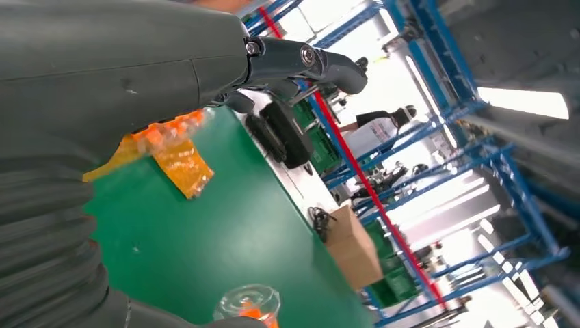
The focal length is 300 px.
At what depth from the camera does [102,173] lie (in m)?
0.39
